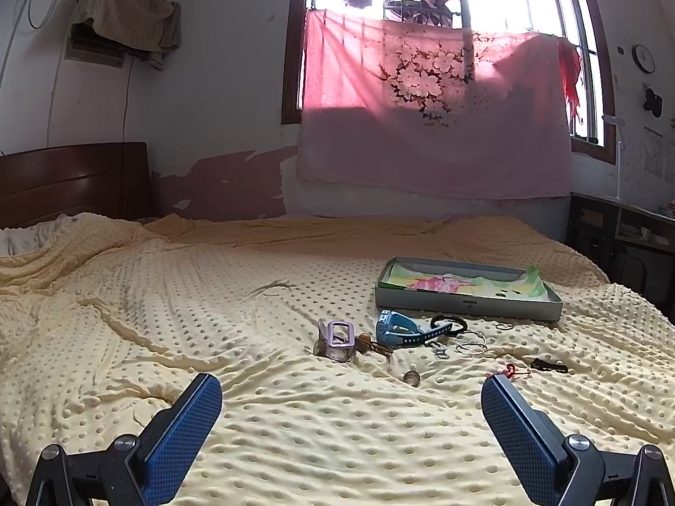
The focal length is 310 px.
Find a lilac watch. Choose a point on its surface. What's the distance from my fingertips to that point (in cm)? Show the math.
Where the fingertips would meet: at (351, 369), depth ≈ 13.1 cm
Lilac watch: at (337, 338), depth ≈ 41.3 cm
Ahead = object depth - fingertip depth = 41.3 - 13.1 = 28.2 cm
Right of the fingertips ≈ -2.0 cm
Down from the fingertips ≈ 3.2 cm
Distance = √(ahead² + right² + down²) = √(28.2² + (-2.0)² + 3.2²) = 28.5 cm
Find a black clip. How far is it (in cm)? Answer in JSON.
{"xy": [550, 366], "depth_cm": 35.0}
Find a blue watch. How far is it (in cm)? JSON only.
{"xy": [400, 329], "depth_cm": 46.6}
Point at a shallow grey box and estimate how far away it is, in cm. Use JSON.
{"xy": [468, 301], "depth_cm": 49.7}
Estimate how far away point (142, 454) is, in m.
0.060
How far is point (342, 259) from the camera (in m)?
0.808
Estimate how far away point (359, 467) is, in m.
0.217
